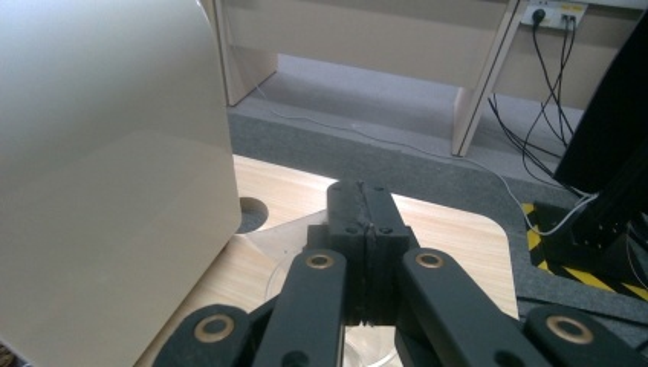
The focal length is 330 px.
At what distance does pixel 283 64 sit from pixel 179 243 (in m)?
2.19

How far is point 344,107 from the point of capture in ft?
5.99

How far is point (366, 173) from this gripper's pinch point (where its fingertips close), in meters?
1.31

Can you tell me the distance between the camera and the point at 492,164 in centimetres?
149.1

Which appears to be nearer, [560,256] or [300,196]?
[300,196]

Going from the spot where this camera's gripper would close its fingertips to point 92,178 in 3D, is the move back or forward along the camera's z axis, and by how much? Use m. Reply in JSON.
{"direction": "forward", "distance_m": 0.024}

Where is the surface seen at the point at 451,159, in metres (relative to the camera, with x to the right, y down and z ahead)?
(0.584, -0.107, 1.513)

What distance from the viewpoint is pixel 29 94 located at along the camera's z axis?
11.0 centimetres

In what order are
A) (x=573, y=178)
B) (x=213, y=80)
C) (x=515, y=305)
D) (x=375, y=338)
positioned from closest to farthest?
(x=213, y=80), (x=375, y=338), (x=515, y=305), (x=573, y=178)

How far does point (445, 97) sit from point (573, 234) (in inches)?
43.96

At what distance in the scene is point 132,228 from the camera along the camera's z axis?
166 mm

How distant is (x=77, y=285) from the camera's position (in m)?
0.14

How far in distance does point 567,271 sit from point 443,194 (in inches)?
18.48

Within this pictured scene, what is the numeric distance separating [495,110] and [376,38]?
831mm

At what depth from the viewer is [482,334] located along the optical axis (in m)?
0.05

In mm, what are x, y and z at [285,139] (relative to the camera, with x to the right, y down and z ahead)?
(-181, -204, 1568)

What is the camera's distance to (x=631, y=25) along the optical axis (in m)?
1.06

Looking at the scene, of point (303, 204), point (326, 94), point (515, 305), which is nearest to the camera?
point (515, 305)

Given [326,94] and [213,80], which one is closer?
[213,80]

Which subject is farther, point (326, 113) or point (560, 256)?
point (326, 113)

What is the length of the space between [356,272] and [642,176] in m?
1.21

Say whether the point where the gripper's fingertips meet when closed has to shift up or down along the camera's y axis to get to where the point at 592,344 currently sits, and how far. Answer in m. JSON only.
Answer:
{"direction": "down", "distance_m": 0.018}

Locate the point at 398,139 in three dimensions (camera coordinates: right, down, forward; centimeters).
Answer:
(36.2, -21.0, 161.5)

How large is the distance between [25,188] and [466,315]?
0.459 ft

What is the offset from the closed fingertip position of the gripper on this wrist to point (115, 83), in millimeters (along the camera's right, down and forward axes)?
(-95, -48, 25)

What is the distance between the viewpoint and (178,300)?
0.737 feet

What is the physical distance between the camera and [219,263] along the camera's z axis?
278mm
